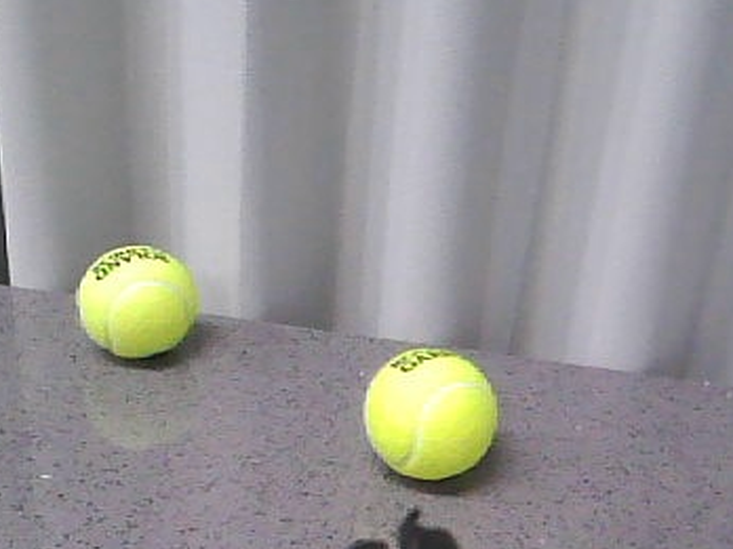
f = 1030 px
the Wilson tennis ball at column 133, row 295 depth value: 58.9 cm
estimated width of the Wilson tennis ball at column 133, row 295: 6.7 cm
